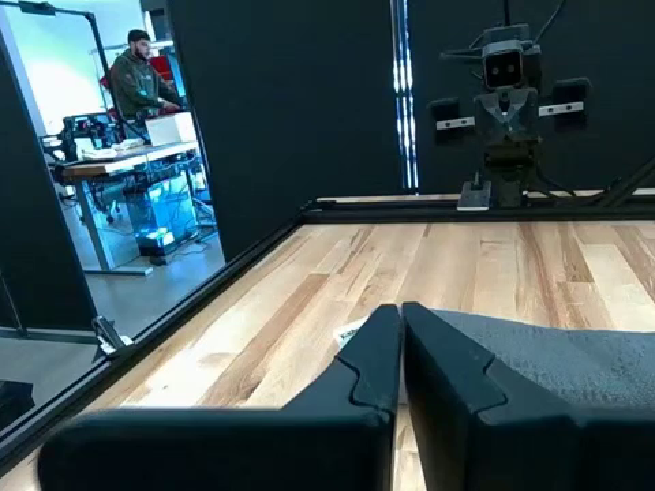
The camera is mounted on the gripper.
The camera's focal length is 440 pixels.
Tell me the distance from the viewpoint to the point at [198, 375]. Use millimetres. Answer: It's about 393 mm away.
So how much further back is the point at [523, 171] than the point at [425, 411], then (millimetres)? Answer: It's 587 mm farther away.
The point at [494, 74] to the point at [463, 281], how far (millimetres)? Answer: They're about 254 mm apart.
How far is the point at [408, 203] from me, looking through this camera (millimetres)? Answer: 806 mm from the camera.
